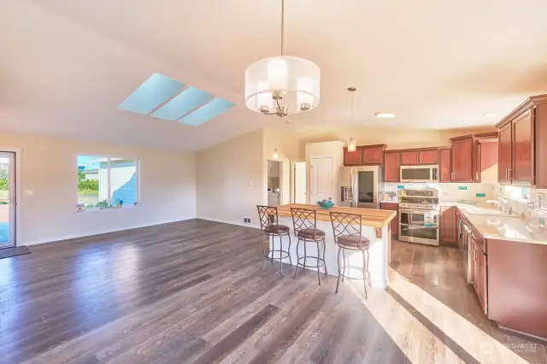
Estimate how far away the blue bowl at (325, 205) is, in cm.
387.7
